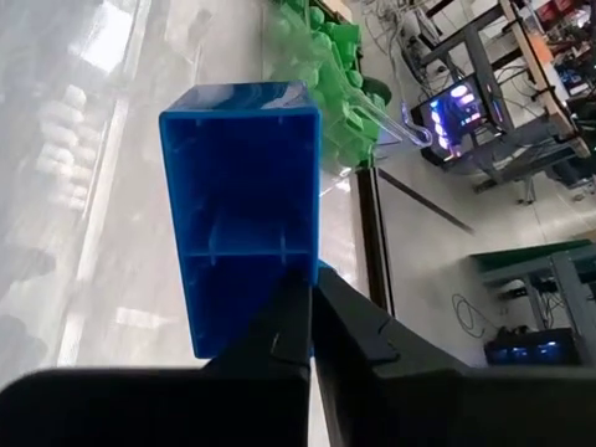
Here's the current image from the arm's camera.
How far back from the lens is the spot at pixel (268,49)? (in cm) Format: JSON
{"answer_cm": 48.1}
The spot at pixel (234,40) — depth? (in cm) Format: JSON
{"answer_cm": 45.1}
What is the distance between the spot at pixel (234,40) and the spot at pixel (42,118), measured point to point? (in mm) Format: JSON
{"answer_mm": 256}
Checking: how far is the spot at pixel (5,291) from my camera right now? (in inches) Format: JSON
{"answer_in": 8.2}
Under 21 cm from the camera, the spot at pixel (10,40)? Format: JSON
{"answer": false}
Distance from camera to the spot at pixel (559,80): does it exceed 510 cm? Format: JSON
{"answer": false}
